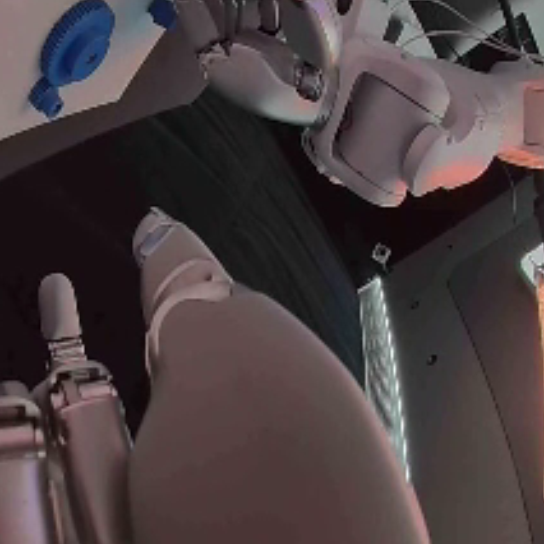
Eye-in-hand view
The real-world distance between the spot at pixel (x=103, y=19) and the spot at pixel (x=85, y=85) is approximately 0.095 meters.
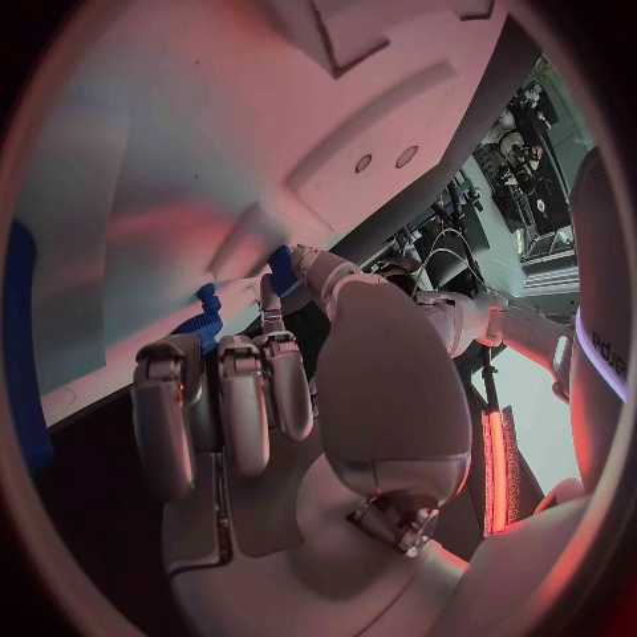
The real-world distance between the spot at pixel (x=203, y=337) and the spot at pixel (x=177, y=174) is approximately 0.134 meters.
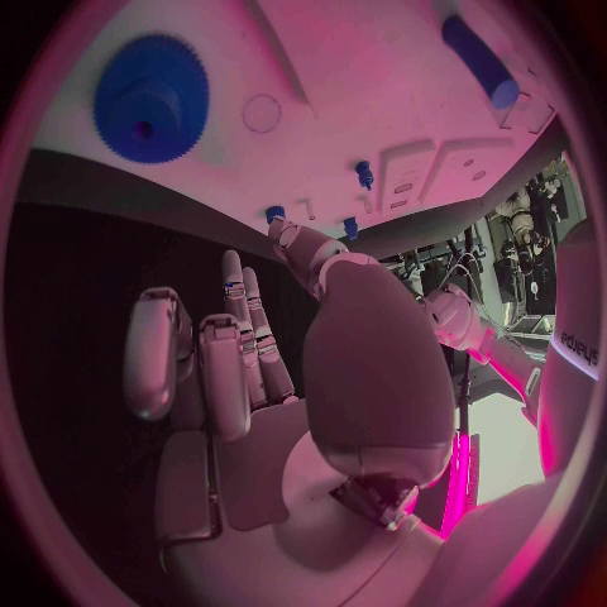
The real-world distance between the spot at pixel (x=366, y=195) and the spot at pixel (x=213, y=187) is approximately 0.175 meters.
